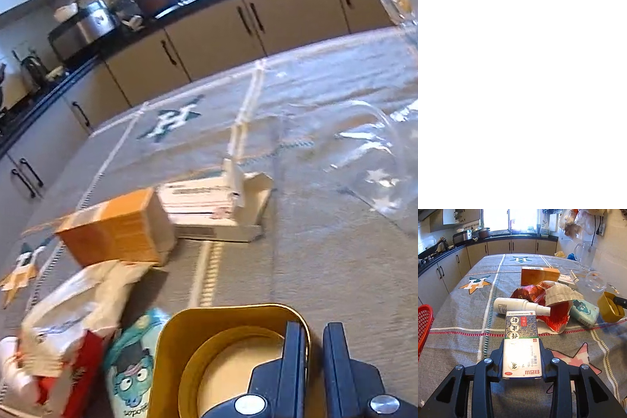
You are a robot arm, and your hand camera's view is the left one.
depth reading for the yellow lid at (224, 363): 13.3 cm
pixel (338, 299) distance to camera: 17.9 cm
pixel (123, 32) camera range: 175.7 cm
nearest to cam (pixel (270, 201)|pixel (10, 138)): pixel (270, 201)
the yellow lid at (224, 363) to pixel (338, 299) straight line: 7.9 cm
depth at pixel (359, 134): 27.4 cm
